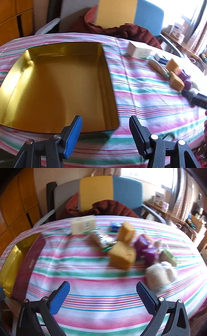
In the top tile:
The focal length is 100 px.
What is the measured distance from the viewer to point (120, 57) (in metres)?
0.363

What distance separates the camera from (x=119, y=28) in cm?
66.7

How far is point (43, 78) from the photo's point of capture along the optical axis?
9.64 inches

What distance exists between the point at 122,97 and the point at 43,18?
1428 millimetres

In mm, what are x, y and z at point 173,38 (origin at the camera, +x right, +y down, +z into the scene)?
(959, -656, 1012)

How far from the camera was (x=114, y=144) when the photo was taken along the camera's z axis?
0.528 ft

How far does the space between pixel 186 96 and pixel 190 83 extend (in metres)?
0.069

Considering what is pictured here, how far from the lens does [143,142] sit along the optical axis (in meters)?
0.067

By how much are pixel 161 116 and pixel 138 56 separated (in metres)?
0.254

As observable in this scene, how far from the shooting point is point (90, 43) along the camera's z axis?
0.305 m

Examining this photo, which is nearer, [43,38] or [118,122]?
[118,122]

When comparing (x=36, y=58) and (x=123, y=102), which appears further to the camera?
(x=36, y=58)

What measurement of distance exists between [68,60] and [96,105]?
186mm

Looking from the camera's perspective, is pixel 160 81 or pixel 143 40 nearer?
pixel 160 81

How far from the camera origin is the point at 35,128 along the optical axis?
0.510ft

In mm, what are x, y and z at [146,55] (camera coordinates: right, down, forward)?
(188, -126, 395)

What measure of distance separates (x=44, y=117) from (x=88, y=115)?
0.319ft

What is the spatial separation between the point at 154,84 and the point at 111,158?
24.9 centimetres

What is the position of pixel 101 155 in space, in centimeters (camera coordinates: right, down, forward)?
(-0.5, 12.9, 14.5)

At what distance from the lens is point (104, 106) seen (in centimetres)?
21.6

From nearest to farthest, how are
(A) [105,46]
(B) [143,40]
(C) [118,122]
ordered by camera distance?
(C) [118,122] → (A) [105,46] → (B) [143,40]

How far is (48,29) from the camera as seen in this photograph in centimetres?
61.7

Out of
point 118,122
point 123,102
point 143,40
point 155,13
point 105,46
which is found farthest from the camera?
point 155,13
